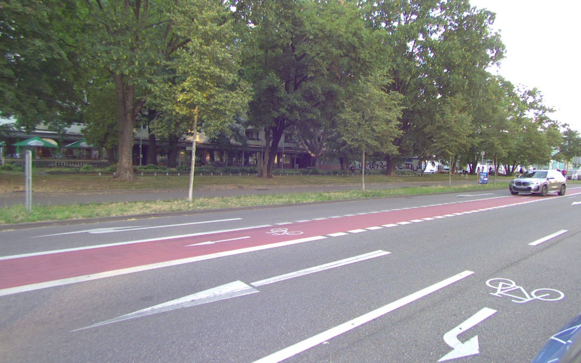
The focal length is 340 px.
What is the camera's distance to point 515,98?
48.1 metres

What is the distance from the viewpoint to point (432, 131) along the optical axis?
29.4 m

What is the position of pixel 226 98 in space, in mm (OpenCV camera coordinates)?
(-2182, -2731, 11592)

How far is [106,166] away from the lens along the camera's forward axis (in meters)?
31.6

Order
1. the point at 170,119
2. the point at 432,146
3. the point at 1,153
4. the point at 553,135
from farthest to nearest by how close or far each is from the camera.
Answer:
the point at 553,135 > the point at 1,153 > the point at 432,146 > the point at 170,119

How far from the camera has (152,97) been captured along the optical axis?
43.6ft

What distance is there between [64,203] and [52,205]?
0.38 m

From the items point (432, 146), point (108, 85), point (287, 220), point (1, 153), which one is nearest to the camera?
point (287, 220)

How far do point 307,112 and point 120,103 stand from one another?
9.88 m

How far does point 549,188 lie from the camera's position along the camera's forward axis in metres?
21.1

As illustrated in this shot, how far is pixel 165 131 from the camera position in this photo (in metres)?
12.4

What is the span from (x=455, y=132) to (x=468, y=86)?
563 cm

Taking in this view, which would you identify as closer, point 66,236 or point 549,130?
point 66,236

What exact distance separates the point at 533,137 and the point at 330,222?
38.9m

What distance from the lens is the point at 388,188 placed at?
22.6 m

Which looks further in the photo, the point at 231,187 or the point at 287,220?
the point at 231,187

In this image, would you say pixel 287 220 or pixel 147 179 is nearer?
pixel 287 220

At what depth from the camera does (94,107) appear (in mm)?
18988

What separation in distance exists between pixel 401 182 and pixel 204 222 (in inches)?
907

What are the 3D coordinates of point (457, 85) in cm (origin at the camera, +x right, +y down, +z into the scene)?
(1271, -704, 2588)

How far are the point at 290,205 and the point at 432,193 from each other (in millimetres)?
11276

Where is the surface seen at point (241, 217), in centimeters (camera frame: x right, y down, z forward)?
(-144, 103, 1018)

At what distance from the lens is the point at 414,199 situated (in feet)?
54.8
